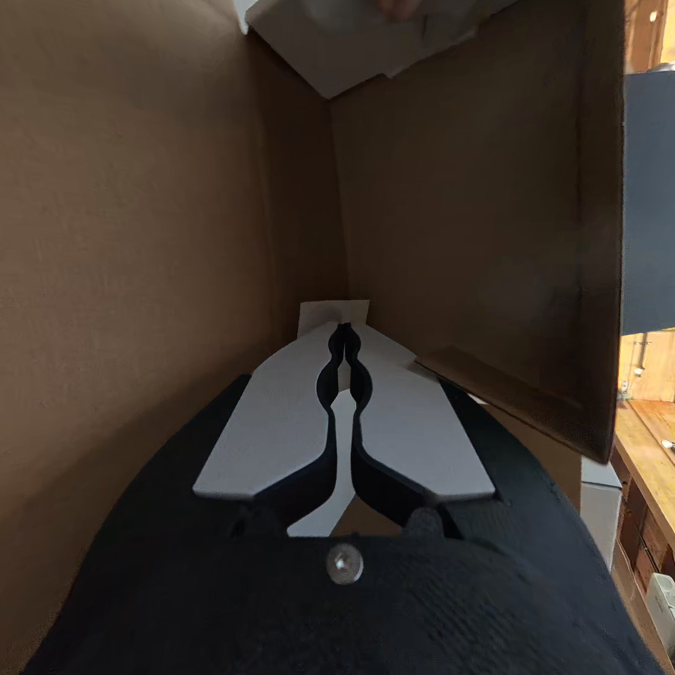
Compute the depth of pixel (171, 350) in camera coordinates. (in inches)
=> about 4.0 in
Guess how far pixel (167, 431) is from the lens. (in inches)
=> about 3.7 in
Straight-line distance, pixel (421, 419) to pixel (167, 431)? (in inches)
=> about 2.9 in
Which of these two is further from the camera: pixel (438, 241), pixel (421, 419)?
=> pixel (438, 241)
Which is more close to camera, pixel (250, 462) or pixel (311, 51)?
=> pixel (250, 462)
